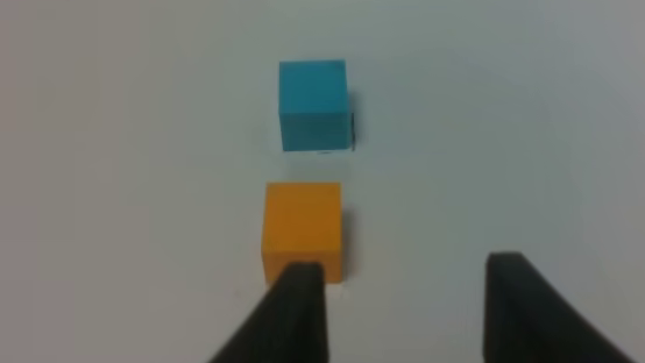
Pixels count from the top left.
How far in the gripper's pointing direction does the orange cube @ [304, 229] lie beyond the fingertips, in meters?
0.207 m.
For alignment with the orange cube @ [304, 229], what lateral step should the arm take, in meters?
0.037 m to the left.
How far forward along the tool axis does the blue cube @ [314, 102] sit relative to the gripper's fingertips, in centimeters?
27.7 cm.
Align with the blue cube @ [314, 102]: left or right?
Left.
